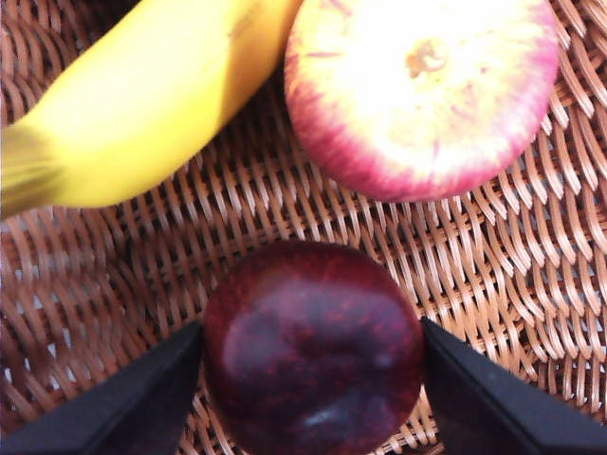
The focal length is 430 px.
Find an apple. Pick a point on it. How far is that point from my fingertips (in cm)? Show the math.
Where the fingertips would meet: at (314, 331), depth ≈ 12.3 cm
Apple: at (422, 90), depth ≈ 9.9 cm
Ahead = object depth − fingertip depth = 9.9 − 12.3 = -2.4 cm
Right of the fingertips ≈ 2.5 cm
Down from the fingertips ≈ -6.1 cm
Total distance = √(ahead² + right² + down²) = √((-2.4)² + 2.5² + (-6.1)²) = 7.0 cm
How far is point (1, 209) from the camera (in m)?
0.078
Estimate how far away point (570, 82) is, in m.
0.127
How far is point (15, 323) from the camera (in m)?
0.108
